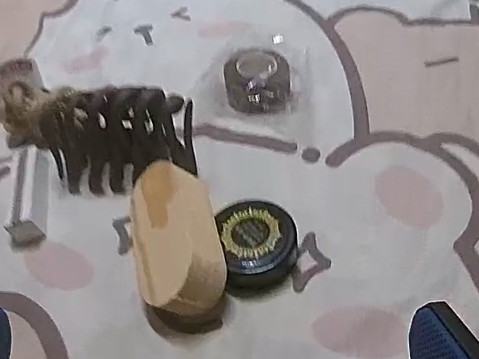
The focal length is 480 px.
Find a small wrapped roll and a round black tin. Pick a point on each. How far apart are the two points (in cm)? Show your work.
Small wrapped roll: at (259, 80), depth ~ 32.0 cm
Round black tin: at (256, 236), depth ~ 24.0 cm
Gap across the image ~ 9.6 cm
Depth gap = 32.0 - 24.0 = 8.0 cm
Distance = sqrt(gap across the image**2 + depth gap**2) = sqrt(9.6**2 + 8.0**2) = 12.5 cm
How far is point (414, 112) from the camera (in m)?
0.320
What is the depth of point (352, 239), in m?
0.251
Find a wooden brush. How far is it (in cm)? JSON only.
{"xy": [177, 248], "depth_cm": 22.0}
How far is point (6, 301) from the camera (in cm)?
24.3
